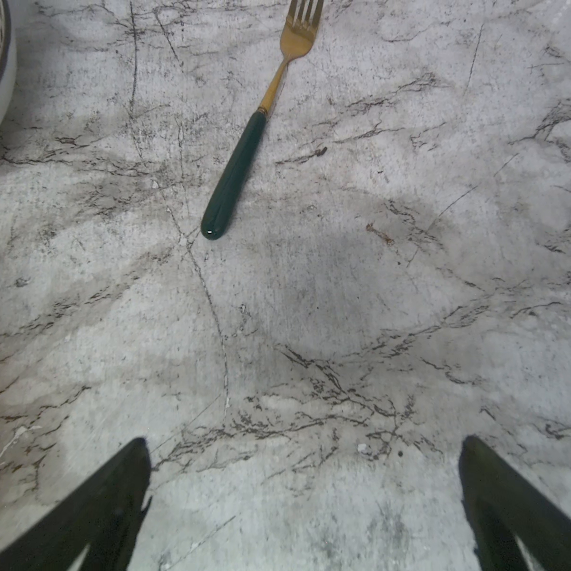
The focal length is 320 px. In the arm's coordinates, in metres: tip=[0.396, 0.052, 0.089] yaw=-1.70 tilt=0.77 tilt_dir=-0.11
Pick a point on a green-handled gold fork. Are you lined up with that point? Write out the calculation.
Green-handled gold fork: pixel (296, 42)
Spot straight below the gripper: (309, 428)
Gap right in the image ≈ -0.011 m
Gap up in the image ≈ 0.242 m
Image right, in the arm's axes = (cos(yaw), sin(yaw)) = (cos(-1.70), sin(-1.70)) = (-0.129, -0.992)
Image up, in the arm's axes = (-sin(yaw), cos(yaw)) = (0.992, -0.129)
Move = gap right × image right + gap up × image up = -0.011 × (-0.129, -0.992) + 0.242 × (0.992, -0.129) = (0.241, -0.020) m
New position = tip + move = (0.396, 0.052) + (0.241, -0.020) = (0.637, 0.032) m
Distance to move = √(0.241² + (-0.020)²) = 0.242 m
Lined up (within 0.02 m)? 0.242 ≥ 0.02, so no
